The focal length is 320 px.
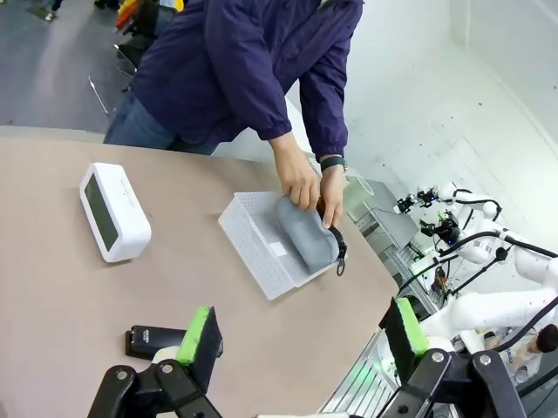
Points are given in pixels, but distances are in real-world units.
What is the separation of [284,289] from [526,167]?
3.158 metres

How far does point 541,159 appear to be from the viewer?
2338mm

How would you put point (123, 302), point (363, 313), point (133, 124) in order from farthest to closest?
point (363, 313), point (133, 124), point (123, 302)

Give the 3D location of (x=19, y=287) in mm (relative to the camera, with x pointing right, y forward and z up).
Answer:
(-297, 267, -85)

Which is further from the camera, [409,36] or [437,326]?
[409,36]

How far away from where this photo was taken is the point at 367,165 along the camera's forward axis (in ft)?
11.007

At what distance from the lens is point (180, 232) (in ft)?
1.735

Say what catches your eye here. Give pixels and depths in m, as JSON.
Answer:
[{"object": "grey pouch", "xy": [303, 233], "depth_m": 0.714}]

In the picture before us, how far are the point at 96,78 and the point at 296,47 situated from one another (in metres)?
2.083

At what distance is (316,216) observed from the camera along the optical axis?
2.379 feet

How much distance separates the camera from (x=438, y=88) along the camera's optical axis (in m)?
2.834

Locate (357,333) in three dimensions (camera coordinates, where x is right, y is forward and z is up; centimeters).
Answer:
(18.7, 70.7, -28.7)

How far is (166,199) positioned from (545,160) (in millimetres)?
3400

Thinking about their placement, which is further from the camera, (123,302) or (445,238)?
(445,238)

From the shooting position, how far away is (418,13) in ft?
7.022

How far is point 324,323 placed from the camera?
0.646 metres

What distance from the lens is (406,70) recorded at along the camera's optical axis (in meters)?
2.915

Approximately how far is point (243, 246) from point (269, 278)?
3.17 inches
